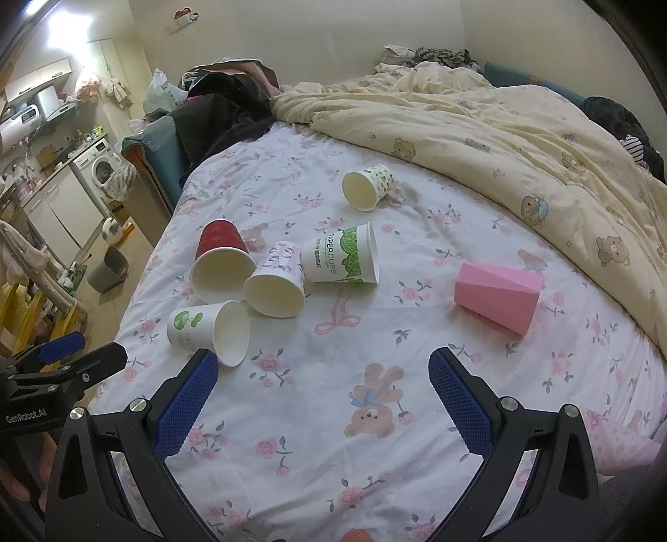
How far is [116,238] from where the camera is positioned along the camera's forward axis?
1.46 metres

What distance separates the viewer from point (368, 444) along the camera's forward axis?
18.9 cm

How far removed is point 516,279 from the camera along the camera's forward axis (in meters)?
0.21

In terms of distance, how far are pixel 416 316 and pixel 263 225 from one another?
28.9 centimetres

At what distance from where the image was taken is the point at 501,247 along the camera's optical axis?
29.7 centimetres

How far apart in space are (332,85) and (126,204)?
3.606 ft

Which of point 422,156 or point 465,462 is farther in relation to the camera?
point 422,156

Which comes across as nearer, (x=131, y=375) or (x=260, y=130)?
(x=131, y=375)

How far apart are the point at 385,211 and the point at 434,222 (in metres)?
0.09

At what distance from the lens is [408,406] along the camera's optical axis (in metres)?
0.21

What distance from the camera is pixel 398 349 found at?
9.92 inches

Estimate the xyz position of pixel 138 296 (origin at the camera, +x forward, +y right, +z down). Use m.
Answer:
(0.336, -0.298, 0.031)

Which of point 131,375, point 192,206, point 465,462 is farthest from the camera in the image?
point 192,206

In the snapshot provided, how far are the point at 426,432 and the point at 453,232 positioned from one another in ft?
0.89

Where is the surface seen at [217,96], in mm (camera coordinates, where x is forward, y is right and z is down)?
(765, -417, -716)

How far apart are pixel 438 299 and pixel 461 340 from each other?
6.0cm

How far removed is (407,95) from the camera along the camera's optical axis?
25.12 inches

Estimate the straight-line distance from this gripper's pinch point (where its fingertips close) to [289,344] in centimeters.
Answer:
16.0

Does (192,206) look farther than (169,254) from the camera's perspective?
Yes

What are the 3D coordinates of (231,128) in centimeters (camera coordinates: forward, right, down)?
(87.9, -37.7, -61.1)

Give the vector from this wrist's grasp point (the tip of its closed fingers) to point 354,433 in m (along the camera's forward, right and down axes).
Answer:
(0.071, 0.026, 0.104)

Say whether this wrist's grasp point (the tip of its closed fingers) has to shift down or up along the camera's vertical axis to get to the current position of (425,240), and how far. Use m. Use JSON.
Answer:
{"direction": "up", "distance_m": 0.089}

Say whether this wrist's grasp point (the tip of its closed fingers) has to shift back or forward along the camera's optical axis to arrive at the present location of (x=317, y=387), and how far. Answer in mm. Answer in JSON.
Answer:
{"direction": "forward", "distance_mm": 112}

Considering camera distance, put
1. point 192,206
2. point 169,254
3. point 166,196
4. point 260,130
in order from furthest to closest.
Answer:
point 260,130, point 166,196, point 192,206, point 169,254

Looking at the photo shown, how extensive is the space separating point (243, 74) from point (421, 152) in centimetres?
104.1

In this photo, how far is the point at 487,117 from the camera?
1.694 ft

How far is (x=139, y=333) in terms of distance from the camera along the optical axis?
0.30m
